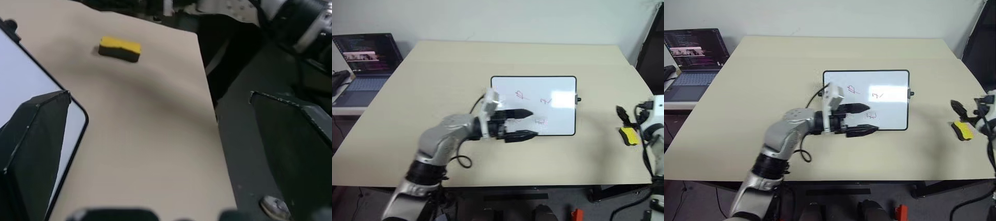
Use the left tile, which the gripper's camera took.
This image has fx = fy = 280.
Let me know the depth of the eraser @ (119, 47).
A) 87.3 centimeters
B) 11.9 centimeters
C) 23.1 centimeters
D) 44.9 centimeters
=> D) 44.9 centimeters
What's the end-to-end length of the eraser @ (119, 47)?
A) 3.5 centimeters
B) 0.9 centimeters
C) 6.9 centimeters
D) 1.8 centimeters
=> C) 6.9 centimeters
